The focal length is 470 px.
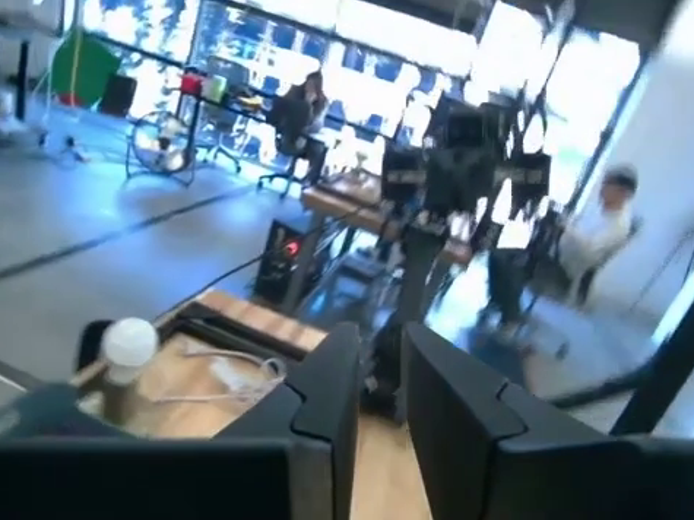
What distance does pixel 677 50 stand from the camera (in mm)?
3603

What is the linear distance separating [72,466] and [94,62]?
16.859 ft

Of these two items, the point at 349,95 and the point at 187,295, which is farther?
the point at 349,95

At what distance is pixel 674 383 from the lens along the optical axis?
653 mm

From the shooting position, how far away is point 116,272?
2.560 metres

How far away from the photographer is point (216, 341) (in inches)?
31.53

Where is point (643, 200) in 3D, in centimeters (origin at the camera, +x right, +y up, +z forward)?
(244.6, 48.8, 392.1)

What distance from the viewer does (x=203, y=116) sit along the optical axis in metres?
4.343

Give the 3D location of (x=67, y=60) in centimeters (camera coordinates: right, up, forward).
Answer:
(-251.5, 179.7, 419.9)

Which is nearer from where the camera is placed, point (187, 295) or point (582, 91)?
point (187, 295)

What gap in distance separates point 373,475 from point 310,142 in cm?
358.7

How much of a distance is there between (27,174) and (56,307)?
70.37 inches

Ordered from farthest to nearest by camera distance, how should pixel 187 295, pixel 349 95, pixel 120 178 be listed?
pixel 349 95 → pixel 120 178 → pixel 187 295

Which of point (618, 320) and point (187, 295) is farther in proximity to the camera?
point (618, 320)

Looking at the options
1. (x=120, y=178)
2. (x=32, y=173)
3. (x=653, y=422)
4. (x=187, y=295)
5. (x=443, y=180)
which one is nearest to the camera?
(x=443, y=180)

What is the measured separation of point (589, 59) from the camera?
3.821 metres

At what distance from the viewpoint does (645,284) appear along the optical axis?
406.4cm

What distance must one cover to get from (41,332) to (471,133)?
2.048 m

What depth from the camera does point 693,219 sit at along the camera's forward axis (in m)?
3.837

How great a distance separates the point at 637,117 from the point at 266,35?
3219 millimetres

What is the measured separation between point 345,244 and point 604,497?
3.025 metres

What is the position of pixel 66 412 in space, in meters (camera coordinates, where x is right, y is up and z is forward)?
(-0.314, -0.171, 0.518)

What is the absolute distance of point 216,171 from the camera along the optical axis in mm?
4694
